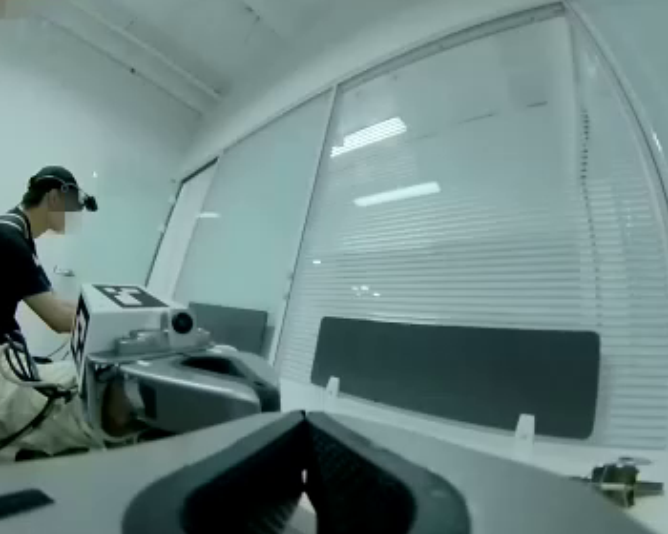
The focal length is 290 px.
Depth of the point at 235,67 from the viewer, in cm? The depth is 277.4 centimeters.
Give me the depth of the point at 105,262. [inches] The camera is 92.0 inches from the point at 105,262.
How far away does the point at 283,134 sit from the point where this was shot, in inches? About 70.0 inches from the camera.
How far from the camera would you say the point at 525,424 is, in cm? It's 57.3 centimeters away.
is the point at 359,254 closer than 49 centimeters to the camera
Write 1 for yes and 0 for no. 0
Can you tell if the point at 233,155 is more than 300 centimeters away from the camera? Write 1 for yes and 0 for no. 0
